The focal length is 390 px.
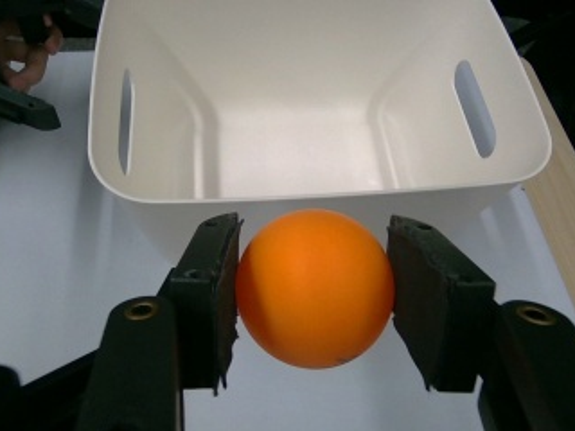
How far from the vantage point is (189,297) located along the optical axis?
70 millimetres

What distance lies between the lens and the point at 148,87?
30.5 centimetres

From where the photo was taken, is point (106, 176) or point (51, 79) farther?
point (51, 79)

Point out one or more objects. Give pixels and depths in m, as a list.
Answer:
- orange ball [315,288]: 0.080 m

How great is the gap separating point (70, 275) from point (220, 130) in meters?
0.19

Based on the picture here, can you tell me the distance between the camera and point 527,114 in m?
0.25

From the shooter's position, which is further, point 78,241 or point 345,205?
point 78,241

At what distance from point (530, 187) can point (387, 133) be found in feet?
0.57

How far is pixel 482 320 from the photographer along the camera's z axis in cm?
7.0

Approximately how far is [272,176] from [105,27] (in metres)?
0.18

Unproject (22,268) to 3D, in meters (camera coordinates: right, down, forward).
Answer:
(-0.219, 0.044, 0.313)

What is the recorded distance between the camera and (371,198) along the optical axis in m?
0.21

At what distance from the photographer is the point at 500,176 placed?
10.42 inches

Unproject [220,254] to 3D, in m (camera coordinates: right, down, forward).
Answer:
(-0.014, 0.008, 0.080)

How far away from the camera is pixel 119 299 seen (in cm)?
31.2

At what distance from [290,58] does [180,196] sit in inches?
6.16

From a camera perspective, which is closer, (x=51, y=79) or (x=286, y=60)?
(x=286, y=60)

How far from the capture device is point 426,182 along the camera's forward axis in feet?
1.16
